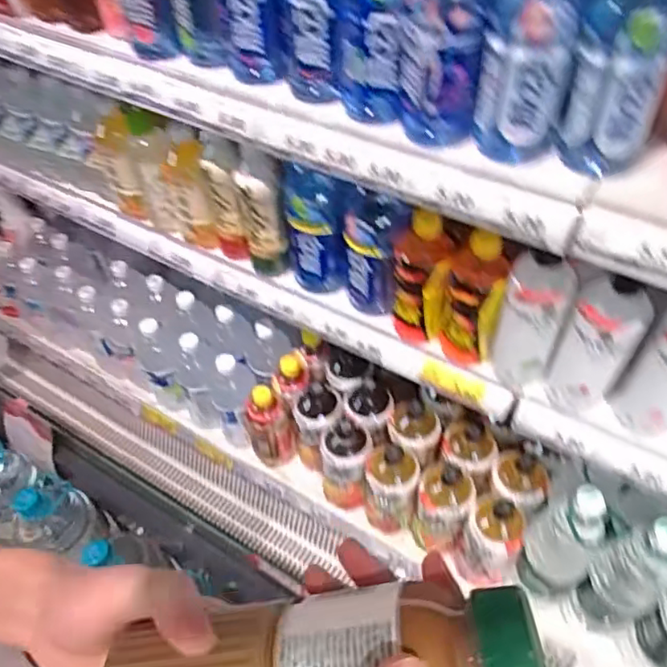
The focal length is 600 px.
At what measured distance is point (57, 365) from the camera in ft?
4.27

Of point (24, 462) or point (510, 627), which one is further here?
point (24, 462)

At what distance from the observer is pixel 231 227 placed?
33.71 inches

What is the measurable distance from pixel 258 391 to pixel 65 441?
0.51 metres

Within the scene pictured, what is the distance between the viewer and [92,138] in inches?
35.07

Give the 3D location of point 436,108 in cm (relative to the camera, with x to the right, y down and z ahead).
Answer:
(9.3, -20.3, 54.1)

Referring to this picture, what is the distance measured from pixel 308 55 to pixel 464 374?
1.371ft

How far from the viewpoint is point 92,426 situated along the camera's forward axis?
130.1 cm

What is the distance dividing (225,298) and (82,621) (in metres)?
0.85

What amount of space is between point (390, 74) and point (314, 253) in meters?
0.28

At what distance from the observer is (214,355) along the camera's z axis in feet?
3.34

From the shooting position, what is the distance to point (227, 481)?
1.17 m

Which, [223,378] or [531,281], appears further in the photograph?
[223,378]

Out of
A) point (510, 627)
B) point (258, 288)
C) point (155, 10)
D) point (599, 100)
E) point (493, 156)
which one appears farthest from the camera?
point (258, 288)

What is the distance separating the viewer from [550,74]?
0.49 metres

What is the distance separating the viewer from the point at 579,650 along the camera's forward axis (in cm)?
90.5

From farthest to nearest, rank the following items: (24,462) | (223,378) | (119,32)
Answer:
(24,462) → (223,378) → (119,32)

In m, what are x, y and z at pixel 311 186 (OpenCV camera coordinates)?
(-0.027, -0.179, 0.728)

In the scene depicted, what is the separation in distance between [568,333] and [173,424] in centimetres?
80.0

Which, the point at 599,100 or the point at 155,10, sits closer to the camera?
the point at 599,100

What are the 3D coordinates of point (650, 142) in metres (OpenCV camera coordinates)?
(0.292, -0.175, 0.550)

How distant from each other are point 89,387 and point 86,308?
0.719 feet

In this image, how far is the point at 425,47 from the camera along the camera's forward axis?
1.679 feet
